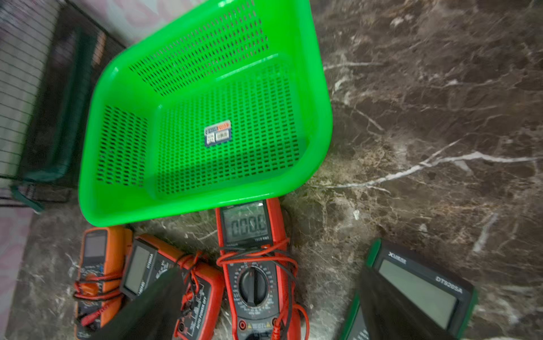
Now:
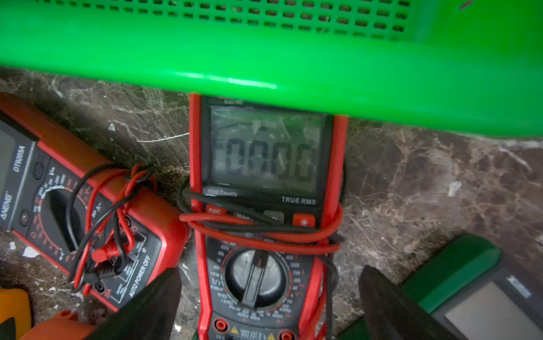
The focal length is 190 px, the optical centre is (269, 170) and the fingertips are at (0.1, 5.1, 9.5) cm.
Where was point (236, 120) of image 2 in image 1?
[232, 213]
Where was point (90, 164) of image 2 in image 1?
[178, 254]
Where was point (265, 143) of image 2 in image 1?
[245, 218]
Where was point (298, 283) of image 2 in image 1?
[272, 283]
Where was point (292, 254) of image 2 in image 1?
[265, 266]
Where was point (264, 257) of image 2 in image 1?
[253, 271]
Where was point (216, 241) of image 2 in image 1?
[232, 269]
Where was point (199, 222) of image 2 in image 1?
[223, 259]
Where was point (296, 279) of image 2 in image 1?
[271, 281]
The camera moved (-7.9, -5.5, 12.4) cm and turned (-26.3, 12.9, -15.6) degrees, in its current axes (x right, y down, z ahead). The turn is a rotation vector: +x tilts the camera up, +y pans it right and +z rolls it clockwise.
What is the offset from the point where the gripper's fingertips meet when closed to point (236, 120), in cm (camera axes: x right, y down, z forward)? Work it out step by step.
Same point in image 1: (232, 213)
Lens distortion: small, but non-square pixels can throw off triangulation
Estimated depth ≈ 9.1 cm
Right of the camera ≈ -1.6 cm
Down from the camera ≈ -2.2 cm
From the fingertips = (right, down, depth) - fingertips = (-1.6, -2.2, 9.1) - (0.1, 5.1, 9.5) = (-1.7, -7.3, -0.4) cm
Would closing now pinch that exact spot? no
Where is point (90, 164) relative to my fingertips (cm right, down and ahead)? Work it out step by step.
Same point in image 1: (178, 254)
Lens distortion: small, but non-square pixels can throw off triangulation
Estimated depth ≈ 14.0 cm
Right of the camera = (x - centre x) × depth / focal length = (90 - 269) × 14.0 / 190 = -13.2 cm
Down from the camera = (y - centre y) × depth / focal length = (164 - 170) × 14.0 / 190 = -0.4 cm
From the fingertips = (right, down, depth) - fingertips = (-13.2, -0.4, 14.0) - (0.1, 5.1, 9.5) = (-13.3, -5.5, 4.5) cm
Would closing now pinch that exact spot? no
